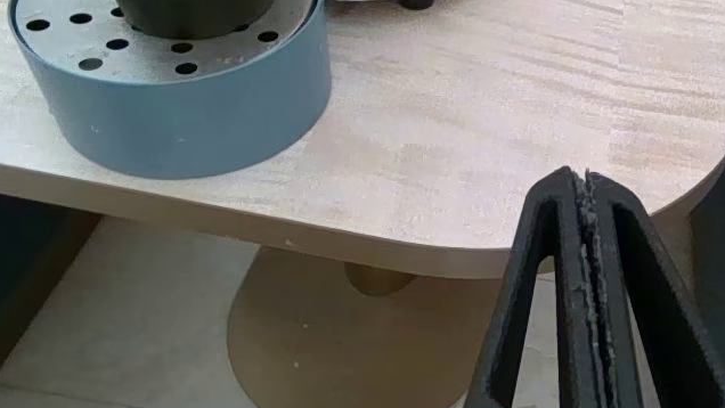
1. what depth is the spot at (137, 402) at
111.2 cm
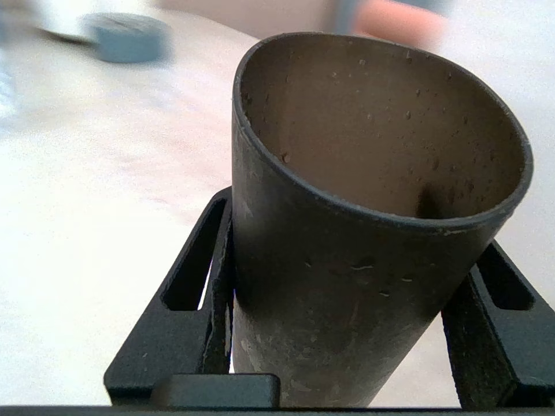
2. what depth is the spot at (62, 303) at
26.4 cm
